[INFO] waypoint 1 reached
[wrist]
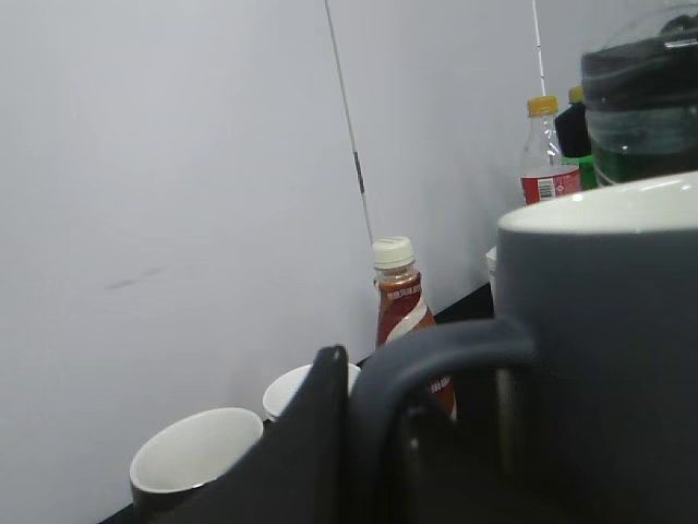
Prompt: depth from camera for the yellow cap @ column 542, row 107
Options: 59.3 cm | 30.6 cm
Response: 59.3 cm

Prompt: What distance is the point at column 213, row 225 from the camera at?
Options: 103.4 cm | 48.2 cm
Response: 48.2 cm

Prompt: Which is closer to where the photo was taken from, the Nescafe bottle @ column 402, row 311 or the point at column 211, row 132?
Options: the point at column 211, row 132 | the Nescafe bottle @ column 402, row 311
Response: the Nescafe bottle @ column 402, row 311

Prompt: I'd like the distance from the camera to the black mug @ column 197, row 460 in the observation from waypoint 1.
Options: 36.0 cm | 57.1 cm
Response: 36.0 cm

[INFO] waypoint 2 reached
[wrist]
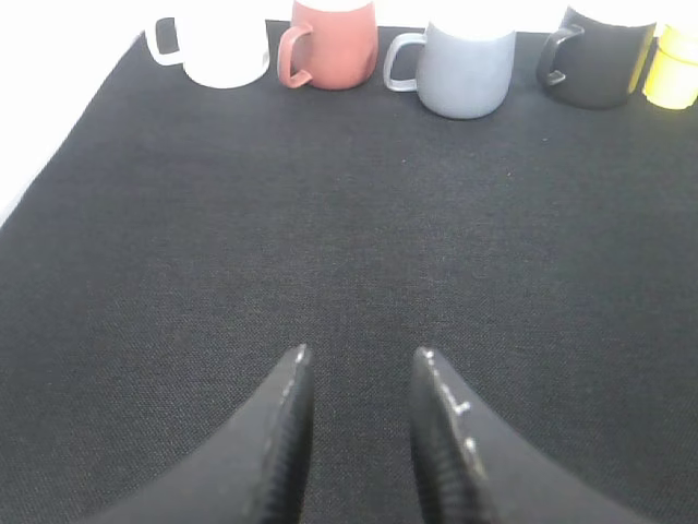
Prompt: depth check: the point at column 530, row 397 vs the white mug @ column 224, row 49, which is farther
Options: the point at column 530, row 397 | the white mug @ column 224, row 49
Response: the white mug @ column 224, row 49

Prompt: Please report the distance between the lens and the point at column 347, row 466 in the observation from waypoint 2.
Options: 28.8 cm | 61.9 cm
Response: 28.8 cm

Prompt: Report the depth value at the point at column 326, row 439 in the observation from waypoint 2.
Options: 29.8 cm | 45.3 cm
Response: 29.8 cm

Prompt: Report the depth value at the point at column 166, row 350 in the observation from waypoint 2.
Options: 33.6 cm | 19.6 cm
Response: 33.6 cm

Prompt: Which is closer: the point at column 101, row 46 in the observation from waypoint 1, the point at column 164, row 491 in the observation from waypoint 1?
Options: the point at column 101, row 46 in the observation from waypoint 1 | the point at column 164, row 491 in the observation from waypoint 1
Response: the point at column 164, row 491 in the observation from waypoint 1

